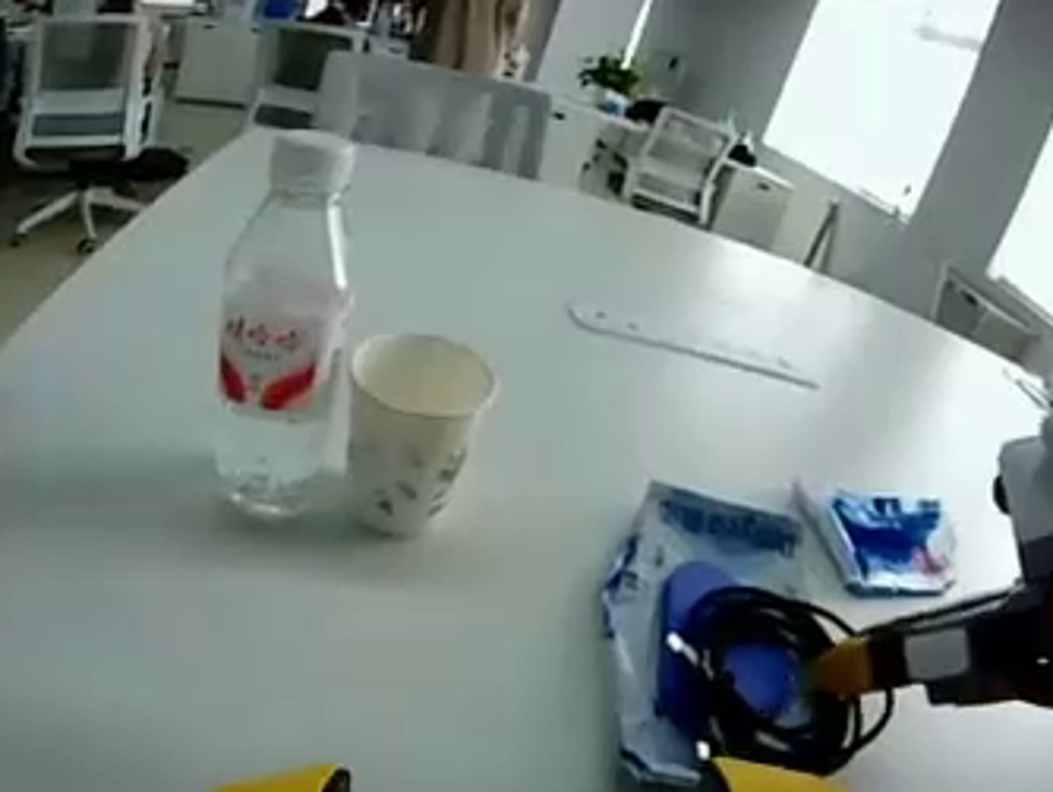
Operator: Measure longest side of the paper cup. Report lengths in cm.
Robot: 9.4 cm
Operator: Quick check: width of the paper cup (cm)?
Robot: 5.2 cm
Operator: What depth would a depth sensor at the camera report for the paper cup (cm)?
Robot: 31.3 cm
